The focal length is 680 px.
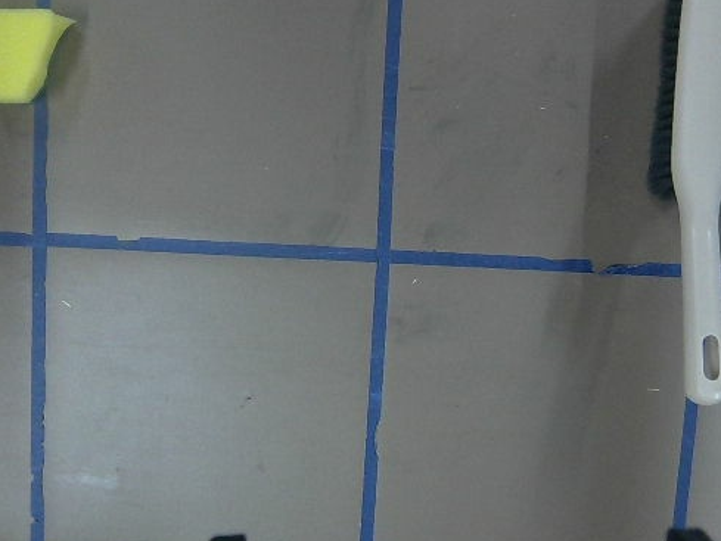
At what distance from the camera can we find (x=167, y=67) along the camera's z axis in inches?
18.30

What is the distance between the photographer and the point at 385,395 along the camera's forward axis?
48.3cm

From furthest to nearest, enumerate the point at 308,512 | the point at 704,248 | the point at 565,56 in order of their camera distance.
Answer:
1. the point at 308,512
2. the point at 565,56
3. the point at 704,248

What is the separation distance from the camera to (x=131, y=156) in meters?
0.471

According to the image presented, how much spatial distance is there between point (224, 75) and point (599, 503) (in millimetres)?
403

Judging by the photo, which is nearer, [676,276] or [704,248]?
[704,248]

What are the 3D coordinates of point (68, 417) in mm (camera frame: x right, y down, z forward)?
(-205, 104, 491)

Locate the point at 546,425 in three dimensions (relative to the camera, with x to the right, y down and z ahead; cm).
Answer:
(13.4, 11.2, 48.3)

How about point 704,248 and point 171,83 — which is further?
point 171,83

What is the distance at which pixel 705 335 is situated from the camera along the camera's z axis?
391mm

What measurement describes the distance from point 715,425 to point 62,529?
48.1cm

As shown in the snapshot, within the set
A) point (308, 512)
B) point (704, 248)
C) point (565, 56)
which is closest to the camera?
point (704, 248)

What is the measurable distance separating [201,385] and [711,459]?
0.375 m

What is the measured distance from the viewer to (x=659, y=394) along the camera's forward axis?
18.84 inches

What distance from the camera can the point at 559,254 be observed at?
0.470m

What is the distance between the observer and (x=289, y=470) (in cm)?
49.1

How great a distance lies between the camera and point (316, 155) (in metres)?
0.468

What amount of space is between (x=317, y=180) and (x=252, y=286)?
0.282 ft

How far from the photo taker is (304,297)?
1.568 feet

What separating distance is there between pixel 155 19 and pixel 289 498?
34.1cm

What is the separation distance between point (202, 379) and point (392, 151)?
8.16 inches

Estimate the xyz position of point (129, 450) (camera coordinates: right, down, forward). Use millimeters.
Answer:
(-164, 128, 492)
